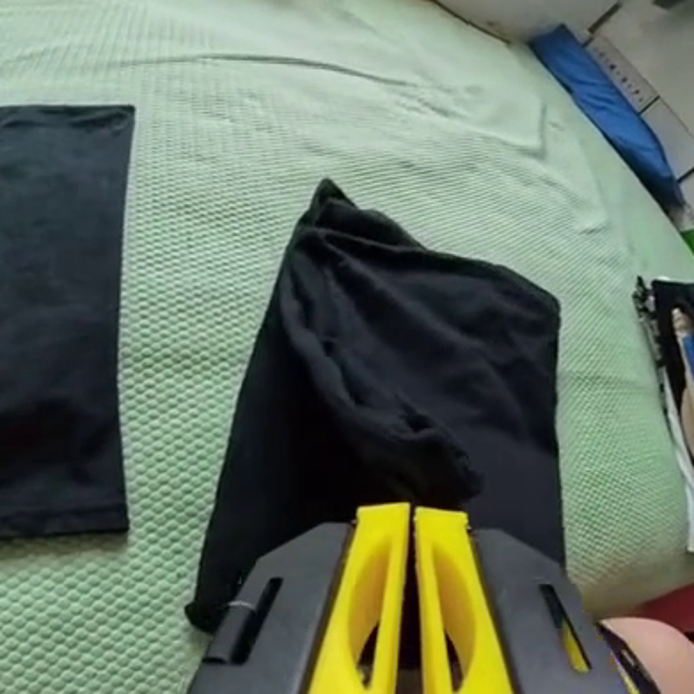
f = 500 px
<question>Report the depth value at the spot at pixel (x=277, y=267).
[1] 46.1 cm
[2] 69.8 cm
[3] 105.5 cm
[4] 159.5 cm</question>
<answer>1</answer>
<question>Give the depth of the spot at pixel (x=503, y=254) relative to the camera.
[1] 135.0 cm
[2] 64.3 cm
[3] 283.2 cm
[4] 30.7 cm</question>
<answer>2</answer>
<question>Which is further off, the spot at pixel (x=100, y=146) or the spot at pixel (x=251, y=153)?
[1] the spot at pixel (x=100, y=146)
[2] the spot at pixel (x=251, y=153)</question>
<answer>2</answer>
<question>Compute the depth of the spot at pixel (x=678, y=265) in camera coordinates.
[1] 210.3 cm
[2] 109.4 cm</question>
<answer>2</answer>
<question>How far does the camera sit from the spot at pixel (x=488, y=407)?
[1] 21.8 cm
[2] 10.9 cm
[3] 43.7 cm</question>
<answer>3</answer>
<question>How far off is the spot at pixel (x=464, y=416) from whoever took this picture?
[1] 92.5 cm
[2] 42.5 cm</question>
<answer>2</answer>
